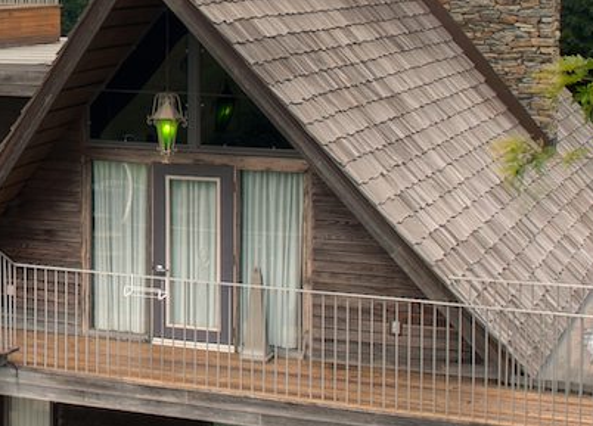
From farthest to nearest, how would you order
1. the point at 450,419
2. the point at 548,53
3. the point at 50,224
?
the point at 548,53 → the point at 50,224 → the point at 450,419

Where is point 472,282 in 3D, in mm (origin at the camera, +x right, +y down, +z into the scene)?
(1573, 617, 15513)

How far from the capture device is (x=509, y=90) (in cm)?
2093

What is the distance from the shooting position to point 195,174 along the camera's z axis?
16.8m

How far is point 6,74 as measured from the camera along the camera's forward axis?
18.4 meters

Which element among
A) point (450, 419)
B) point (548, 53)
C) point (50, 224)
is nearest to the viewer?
point (450, 419)

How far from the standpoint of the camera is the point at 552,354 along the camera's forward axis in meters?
15.4

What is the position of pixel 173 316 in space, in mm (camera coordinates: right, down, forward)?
(-1221, 1022, 17050)

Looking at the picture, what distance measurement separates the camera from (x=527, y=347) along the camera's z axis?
606 inches

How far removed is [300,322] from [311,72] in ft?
7.83

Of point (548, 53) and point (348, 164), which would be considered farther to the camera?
point (548, 53)

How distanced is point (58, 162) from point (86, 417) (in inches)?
107

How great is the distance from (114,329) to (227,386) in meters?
2.22

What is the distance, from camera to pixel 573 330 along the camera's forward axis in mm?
16048

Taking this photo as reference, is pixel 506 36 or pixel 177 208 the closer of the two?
pixel 177 208

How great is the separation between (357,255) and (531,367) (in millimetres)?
2099

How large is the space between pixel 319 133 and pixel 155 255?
2.68m

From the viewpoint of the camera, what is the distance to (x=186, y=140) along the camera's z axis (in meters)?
16.8

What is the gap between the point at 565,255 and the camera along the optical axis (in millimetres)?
18282

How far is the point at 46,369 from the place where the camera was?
1619cm

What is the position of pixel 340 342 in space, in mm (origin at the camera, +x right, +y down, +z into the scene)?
(407, 1221, 16305)

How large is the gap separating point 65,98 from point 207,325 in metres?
2.63
